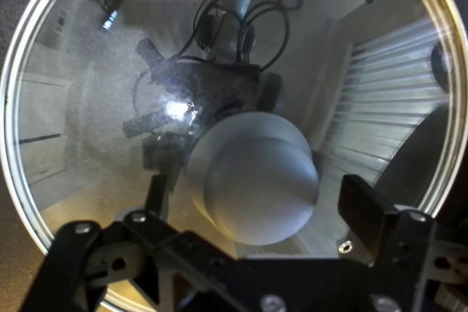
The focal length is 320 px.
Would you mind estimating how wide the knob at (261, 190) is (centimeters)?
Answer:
4.8
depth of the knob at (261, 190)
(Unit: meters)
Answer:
0.131
